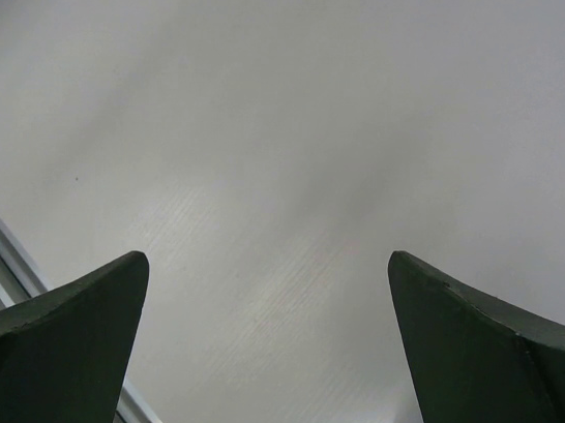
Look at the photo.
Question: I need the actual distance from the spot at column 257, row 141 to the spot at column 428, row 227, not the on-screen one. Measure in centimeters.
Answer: 15.9 cm.

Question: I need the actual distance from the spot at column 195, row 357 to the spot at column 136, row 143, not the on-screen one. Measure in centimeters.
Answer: 20.7 cm.

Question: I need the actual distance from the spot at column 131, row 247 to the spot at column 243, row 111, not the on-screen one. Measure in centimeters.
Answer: 16.0 cm.

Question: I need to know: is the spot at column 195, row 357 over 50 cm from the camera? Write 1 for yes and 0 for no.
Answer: 0

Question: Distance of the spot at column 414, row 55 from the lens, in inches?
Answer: 13.0 in.

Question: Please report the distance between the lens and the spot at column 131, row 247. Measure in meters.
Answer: 0.367 m.

